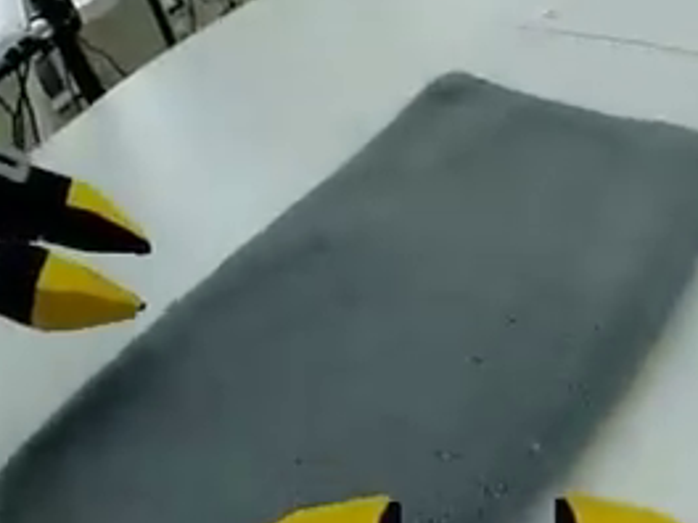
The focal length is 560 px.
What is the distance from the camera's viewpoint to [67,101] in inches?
141.22

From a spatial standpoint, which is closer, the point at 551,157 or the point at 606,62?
the point at 551,157

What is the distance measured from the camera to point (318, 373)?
0.22 metres

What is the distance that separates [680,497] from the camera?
0.14m

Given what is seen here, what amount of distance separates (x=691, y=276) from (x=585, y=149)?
8.7 centimetres

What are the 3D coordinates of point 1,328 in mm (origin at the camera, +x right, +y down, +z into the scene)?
(-267, 50, 361)

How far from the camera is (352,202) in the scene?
0.29 m

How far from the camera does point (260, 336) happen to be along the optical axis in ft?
0.81

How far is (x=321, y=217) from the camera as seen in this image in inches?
11.59

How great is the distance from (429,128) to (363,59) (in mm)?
174

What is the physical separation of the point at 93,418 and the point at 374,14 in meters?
0.46

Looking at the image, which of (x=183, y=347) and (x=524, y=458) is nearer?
(x=524, y=458)

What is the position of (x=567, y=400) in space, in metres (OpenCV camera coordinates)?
(0.073, 0.048, 0.177)

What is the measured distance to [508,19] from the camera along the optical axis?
0.43 metres

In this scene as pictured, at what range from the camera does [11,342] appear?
0.34 metres

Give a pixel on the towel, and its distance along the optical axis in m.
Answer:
(379,310), 0.232 m

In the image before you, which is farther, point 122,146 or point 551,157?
point 122,146

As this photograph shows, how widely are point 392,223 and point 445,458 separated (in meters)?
0.13
